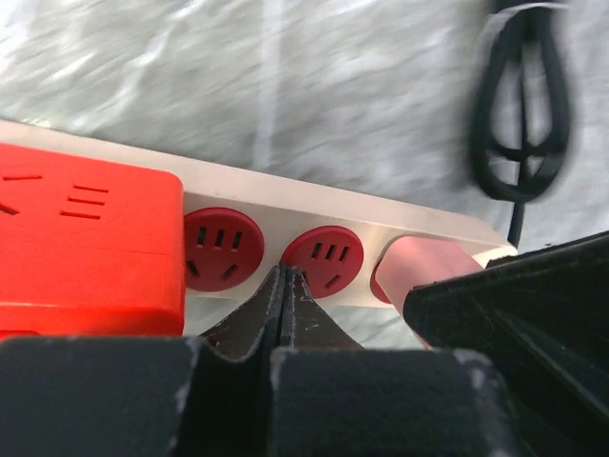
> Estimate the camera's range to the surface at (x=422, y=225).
About 6.6 in.
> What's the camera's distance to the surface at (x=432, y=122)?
About 8.3 in.
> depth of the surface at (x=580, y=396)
Its depth is about 3.1 in.
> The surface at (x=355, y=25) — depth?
Estimated at 7.1 in.
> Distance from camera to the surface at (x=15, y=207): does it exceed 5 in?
No
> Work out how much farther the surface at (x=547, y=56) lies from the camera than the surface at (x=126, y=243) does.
About 5.3 in.
